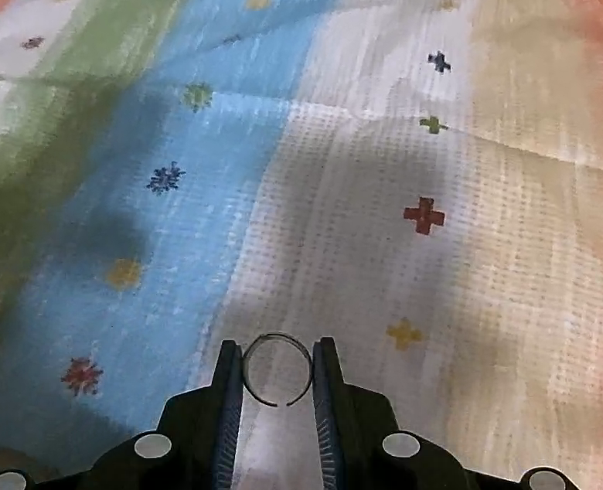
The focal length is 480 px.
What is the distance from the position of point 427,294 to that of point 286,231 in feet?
0.246

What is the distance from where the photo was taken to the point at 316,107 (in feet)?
0.879

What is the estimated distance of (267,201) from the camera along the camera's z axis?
243mm

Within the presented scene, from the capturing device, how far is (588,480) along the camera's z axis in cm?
16.8

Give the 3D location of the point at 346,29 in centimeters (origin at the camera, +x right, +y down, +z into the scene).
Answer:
(3.1, -14.4, 29.5)

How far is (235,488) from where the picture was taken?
0.600 feet

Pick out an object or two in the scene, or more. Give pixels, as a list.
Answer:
- thin silver ring [279,402]

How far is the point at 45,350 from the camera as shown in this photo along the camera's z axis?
0.214 m

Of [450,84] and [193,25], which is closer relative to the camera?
[450,84]

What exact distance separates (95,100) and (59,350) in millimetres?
171

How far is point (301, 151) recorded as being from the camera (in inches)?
10.03

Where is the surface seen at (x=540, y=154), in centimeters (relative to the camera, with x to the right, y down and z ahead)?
(13.7, -5.2, 24.4)

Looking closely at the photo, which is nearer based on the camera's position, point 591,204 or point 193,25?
point 591,204

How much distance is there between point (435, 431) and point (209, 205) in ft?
0.515

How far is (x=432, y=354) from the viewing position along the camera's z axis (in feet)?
0.660

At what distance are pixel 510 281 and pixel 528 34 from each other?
0.198 metres

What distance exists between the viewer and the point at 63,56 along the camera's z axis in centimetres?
31.7

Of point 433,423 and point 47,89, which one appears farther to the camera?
point 47,89
